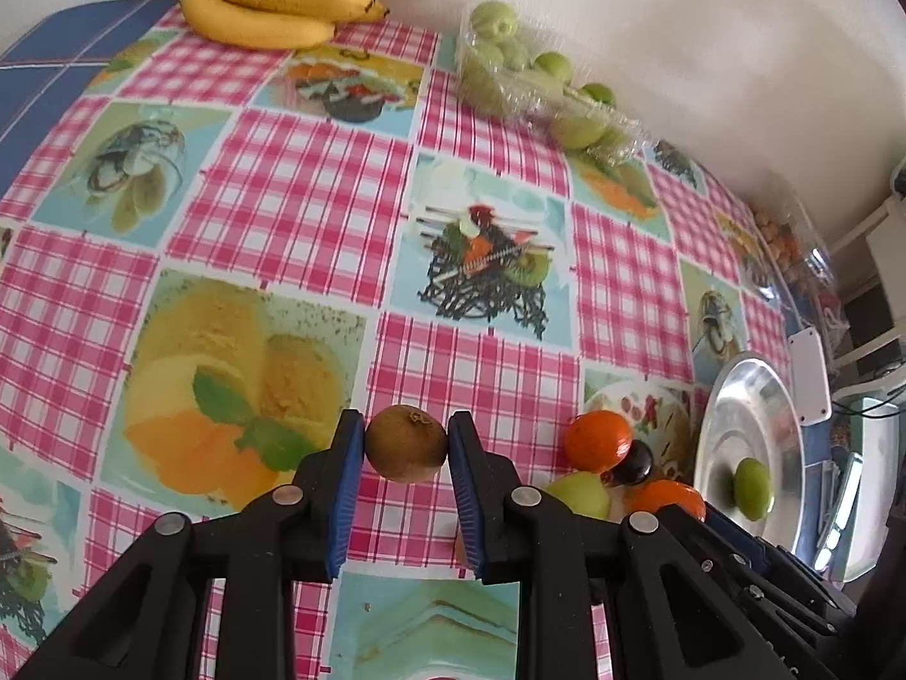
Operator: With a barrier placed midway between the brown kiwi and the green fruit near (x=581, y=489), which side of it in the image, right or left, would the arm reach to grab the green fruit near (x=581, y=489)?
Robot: right
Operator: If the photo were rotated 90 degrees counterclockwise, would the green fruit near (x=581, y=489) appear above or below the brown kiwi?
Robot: above
